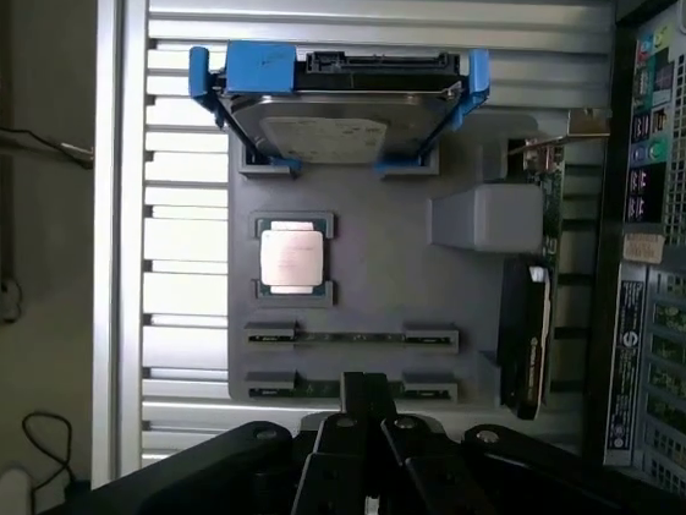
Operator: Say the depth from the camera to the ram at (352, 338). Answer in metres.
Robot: Around 0.342 metres.
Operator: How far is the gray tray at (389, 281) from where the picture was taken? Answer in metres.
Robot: Around 0.341 metres.
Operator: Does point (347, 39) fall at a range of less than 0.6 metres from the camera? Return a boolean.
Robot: True
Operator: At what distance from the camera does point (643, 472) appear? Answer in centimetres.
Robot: Around 33.2 centimetres.
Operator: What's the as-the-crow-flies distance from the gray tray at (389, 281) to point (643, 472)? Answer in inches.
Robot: Around 8.4 inches.
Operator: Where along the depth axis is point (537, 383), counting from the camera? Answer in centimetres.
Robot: Around 27.3 centimetres.
